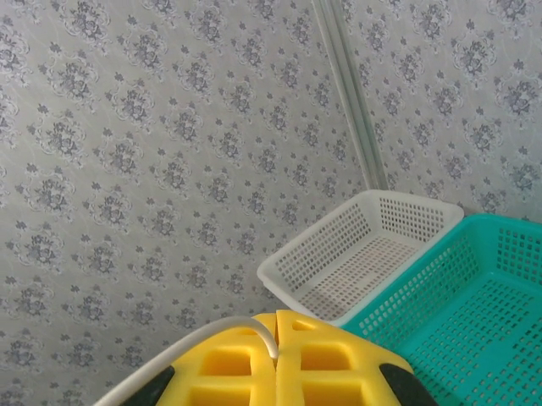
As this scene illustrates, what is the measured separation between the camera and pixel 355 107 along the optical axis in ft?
2.350

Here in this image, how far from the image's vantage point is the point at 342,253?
2.522 feet

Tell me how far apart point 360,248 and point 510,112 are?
0.404 m

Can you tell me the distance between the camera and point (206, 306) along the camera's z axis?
0.662 metres

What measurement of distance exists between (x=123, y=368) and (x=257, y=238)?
1.135ft

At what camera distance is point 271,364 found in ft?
0.222

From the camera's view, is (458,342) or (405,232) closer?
(458,342)

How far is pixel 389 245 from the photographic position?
0.738 meters

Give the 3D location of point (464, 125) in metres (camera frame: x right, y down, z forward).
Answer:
(0.325, -0.132, 0.554)

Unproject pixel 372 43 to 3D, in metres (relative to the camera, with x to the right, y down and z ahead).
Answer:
(0.188, -0.301, 0.618)

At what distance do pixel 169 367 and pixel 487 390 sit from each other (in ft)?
1.704

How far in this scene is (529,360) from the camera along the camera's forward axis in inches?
17.27

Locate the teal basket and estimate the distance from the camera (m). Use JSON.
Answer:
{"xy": [474, 304], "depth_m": 0.539}

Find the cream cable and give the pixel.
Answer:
[231,322]

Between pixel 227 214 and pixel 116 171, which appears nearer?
pixel 116 171

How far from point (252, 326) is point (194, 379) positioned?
20 millimetres

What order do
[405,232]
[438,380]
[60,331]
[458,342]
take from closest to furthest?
[438,380] < [458,342] < [60,331] < [405,232]

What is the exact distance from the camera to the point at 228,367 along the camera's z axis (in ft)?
0.239

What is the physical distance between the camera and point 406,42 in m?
0.561
